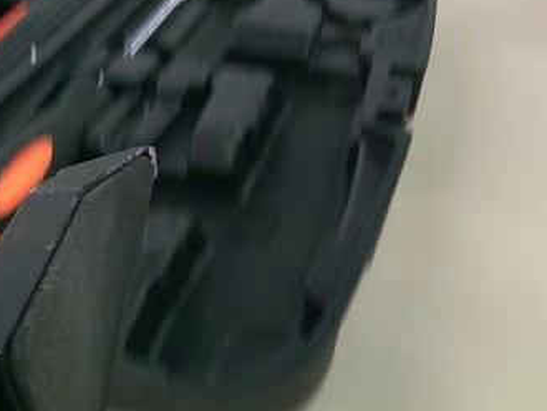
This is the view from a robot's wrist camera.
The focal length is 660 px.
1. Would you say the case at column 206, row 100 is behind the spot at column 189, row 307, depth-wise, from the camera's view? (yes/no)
yes
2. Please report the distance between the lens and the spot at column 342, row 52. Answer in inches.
10.4 inches
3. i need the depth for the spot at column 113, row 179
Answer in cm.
8.8 centimeters
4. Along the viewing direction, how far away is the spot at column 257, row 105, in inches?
9.0 inches
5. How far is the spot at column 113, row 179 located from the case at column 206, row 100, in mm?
155 millimeters
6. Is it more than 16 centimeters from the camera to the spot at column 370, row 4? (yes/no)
yes
